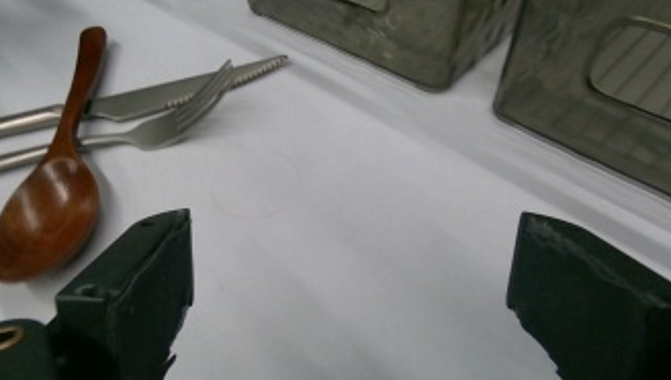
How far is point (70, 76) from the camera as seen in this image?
257mm

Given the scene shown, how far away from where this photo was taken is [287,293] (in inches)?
6.24

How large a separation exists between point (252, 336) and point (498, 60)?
18.9 cm

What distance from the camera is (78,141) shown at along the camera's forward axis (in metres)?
0.21

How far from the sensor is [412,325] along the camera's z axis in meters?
0.15

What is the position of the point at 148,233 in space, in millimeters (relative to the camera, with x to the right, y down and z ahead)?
(-35, 8, 80)

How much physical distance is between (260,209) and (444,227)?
7.4 cm

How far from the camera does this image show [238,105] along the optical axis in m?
0.23

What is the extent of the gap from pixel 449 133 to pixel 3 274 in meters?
0.19

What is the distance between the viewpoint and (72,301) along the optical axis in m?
0.06

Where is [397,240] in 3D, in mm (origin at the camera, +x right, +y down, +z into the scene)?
(23, 19, 171)

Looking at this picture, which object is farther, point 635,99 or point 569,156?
point 635,99

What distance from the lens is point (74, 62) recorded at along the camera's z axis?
0.873ft

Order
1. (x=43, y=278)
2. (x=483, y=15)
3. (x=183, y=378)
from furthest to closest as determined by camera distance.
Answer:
(x=483, y=15)
(x=43, y=278)
(x=183, y=378)

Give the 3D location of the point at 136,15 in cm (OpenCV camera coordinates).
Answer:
(-13.7, -12.0, 29.9)

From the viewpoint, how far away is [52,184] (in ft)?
0.58

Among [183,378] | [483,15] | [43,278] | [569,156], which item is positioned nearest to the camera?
[183,378]

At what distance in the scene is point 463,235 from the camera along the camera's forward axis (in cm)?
17.1

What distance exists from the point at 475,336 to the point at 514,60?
0.12 meters

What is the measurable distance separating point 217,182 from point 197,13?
0.16 m

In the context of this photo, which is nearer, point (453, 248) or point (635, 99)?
point (453, 248)

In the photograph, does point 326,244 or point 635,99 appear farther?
point 635,99

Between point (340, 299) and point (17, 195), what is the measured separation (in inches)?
5.48
